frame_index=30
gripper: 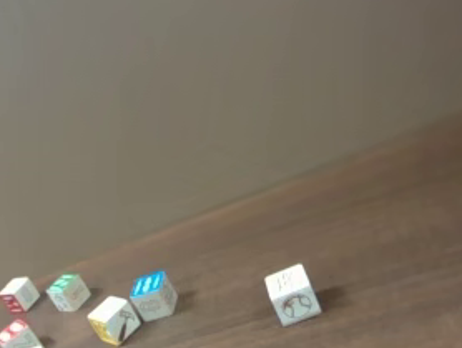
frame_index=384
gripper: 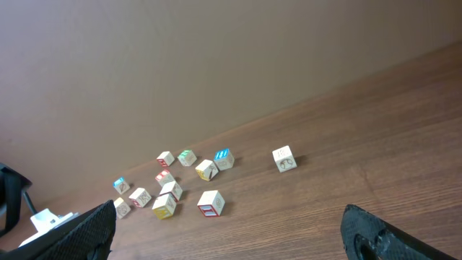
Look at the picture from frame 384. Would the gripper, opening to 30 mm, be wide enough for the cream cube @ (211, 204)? No.
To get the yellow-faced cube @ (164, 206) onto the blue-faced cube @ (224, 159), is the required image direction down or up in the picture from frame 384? Up.
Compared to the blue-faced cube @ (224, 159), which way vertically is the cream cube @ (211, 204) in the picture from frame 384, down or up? Down.
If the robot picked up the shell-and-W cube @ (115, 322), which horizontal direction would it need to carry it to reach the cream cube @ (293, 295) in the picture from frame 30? Right.
